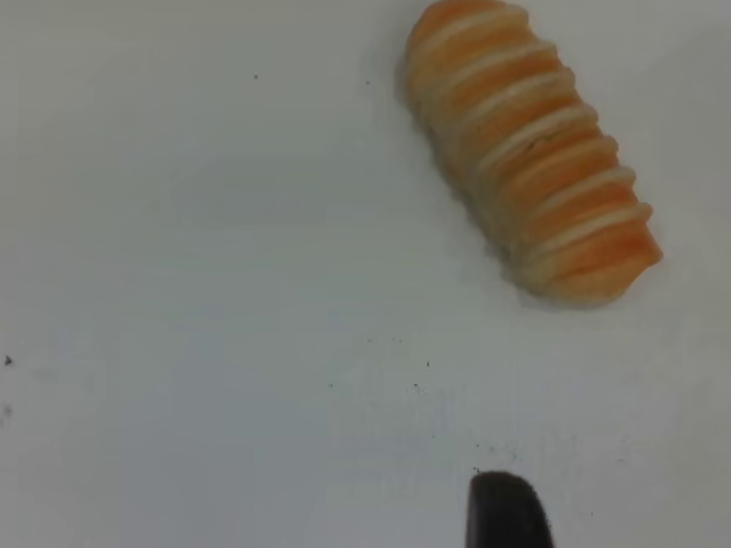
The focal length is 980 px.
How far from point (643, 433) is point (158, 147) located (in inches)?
9.43

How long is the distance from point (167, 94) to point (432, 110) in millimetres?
117

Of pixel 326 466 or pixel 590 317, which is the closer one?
pixel 326 466

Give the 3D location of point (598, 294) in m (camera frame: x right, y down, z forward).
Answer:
(0.093, 0.009, 0.399)

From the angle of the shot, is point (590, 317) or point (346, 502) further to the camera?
point (590, 317)

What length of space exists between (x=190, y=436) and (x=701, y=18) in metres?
0.306

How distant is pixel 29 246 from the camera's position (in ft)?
1.345

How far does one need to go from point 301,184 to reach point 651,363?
169 millimetres

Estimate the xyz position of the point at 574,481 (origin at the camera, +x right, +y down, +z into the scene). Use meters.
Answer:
(0.085, 0.085, 0.402)

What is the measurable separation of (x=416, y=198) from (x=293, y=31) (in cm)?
9.7

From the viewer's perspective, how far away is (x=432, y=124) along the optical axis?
0.431m

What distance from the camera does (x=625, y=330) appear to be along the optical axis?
0.425 m

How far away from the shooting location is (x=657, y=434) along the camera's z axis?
41.2 centimetres

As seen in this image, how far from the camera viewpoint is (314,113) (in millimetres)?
443

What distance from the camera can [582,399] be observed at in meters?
0.413

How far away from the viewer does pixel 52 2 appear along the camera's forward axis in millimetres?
447

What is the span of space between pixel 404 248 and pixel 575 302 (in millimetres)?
77

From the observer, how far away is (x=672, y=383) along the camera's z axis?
0.420m

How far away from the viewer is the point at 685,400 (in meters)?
0.418

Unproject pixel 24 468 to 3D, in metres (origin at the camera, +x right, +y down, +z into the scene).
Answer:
(-0.134, 0.076, 0.381)

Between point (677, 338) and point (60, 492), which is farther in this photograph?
point (677, 338)
